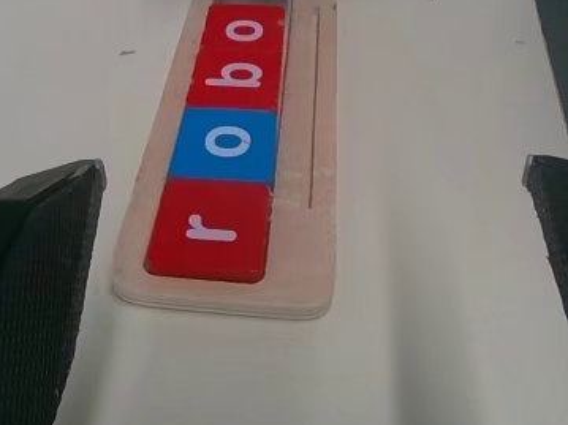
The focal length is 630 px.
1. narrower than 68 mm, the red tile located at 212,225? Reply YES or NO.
YES
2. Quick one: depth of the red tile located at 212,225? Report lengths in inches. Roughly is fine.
7 in
